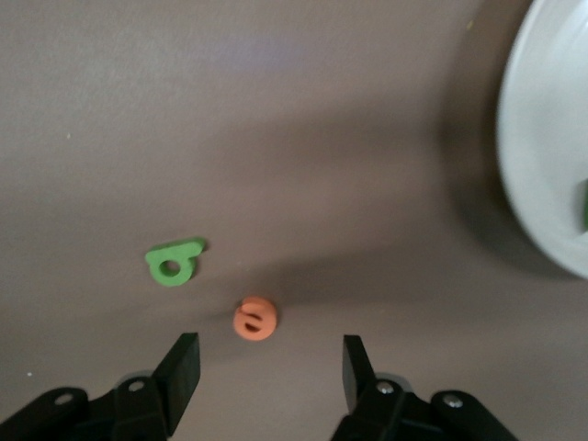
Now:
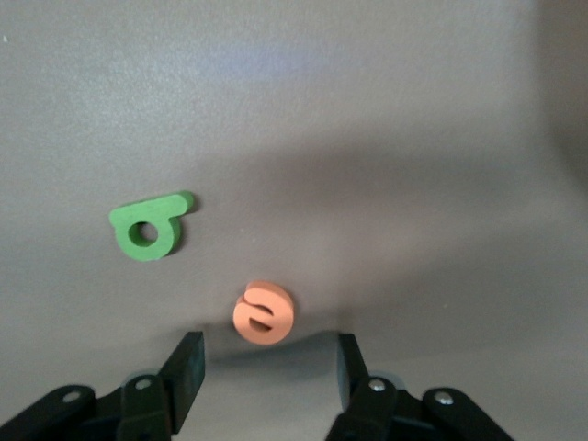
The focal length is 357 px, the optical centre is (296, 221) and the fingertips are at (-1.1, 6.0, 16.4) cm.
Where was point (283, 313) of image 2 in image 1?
[269, 318]
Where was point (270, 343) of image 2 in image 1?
[259, 339]
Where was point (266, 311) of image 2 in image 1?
[257, 317]
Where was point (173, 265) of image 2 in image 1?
[190, 288]
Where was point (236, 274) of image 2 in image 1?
[235, 292]
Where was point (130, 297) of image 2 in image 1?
[159, 310]
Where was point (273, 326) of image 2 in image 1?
[261, 328]
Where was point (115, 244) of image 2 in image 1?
[149, 276]
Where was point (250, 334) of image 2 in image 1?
[245, 334]
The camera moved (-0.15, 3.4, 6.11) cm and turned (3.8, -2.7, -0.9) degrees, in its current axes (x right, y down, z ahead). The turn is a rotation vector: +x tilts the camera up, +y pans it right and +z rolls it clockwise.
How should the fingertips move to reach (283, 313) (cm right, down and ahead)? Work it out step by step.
In image 1: (269, 318)
Lens distortion: small
With the camera's turn undone = (269, 318) rotated by (-3.8, 2.7, 0.9) degrees = (284, 343)
Disparity in y = 343 - 313 = 30 px
Pixels from centre = 343 - 221 = 122 px
Depth = (focal length * move down - pixels from centre * move ahead) / disparity = (357 * 3.4 - 122 * 6.11) / 30 = (1213.8 - 745.42) / 30 = 468.38 / 30 = 15.6 cm
Right of the camera = (x - centre x) * depth / focal length = (283 - 296) * 15.6 / 357 = -0.6 cm
Down from the camera = (y - centre y) * depth / focal length = (313 - 221) * 15.6 / 357 = 4.0 cm
From the fingertips = (right, down, depth) - fingertips = (-0.6, 4.0, 15.6) - (-1.1, 6.0, 16.4) = (0.5, -2.0, -0.8) cm
Between the fingers? no
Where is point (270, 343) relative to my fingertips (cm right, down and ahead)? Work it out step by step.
In image 1: (259, 339)
Lens distortion: small
With the camera's turn undone = (259, 339) rotated by (-3.8, 2.7, 0.9) degrees = (273, 365)
Disparity in y = 365 - 343 = 22 px
Pixels from centre = 365 - 221 = 144 px
Depth = (focal length * move down - pixels from centre * move ahead) / disparity = (357 * 3.4 - 144 * 6.11) / 22 = (1213.8 - 879.84) / 22 = 333.96 / 22 = 15.2 cm
Right of the camera = (x - centre x) * depth / focal length = (270 - 296) * 15.2 / 357 = -1.1 cm
Down from the camera = (y - centre y) * depth / focal length = (343 - 221) * 15.2 / 357 = 5.2 cm
From the fingertips = (right, down, depth) - fingertips = (-1.1, 5.2, 15.2) - (-1.1, 6.0, 16.4) = (0.0, -0.8, -1.2) cm
Between the fingers? maybe
